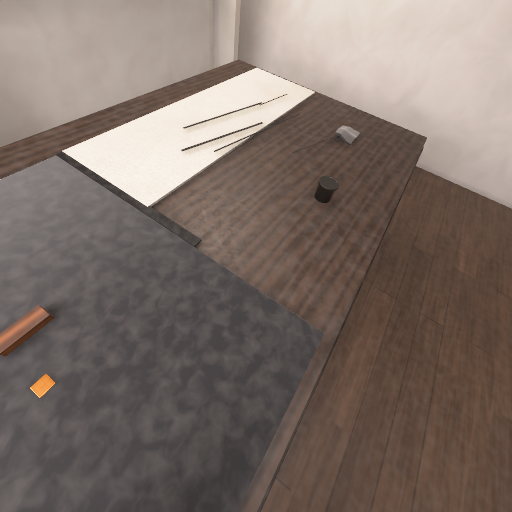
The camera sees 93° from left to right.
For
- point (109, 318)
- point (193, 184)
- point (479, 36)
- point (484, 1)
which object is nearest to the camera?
point (109, 318)

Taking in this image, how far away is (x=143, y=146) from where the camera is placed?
1.176 m

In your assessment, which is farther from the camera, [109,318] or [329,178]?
[329,178]

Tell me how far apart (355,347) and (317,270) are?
3.150 ft

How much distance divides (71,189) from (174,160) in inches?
17.19

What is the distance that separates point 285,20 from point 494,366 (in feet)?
12.471

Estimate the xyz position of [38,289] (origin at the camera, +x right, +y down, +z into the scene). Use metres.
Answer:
(-0.659, 0.101, 0.734)

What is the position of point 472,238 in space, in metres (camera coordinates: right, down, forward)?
(2.092, -0.169, 2.342)

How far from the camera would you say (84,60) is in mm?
1748

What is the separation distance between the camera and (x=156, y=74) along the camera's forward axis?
7.392 feet

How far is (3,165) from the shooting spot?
1.013 metres

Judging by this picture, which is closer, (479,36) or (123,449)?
(123,449)

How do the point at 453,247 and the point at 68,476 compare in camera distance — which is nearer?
the point at 68,476

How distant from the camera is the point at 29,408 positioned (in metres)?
0.575

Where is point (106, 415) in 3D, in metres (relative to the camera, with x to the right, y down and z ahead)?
(-0.362, 0.386, 0.586)

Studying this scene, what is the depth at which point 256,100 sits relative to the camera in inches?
63.15

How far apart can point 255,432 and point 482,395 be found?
1.746 meters

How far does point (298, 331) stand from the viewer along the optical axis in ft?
2.510

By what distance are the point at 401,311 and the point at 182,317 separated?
5.508 ft

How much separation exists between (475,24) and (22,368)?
3.599 meters

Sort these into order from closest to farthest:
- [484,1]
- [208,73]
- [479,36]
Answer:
[208,73] → [484,1] → [479,36]

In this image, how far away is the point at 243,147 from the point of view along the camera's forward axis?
131.2 centimetres

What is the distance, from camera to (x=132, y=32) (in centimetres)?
190.9
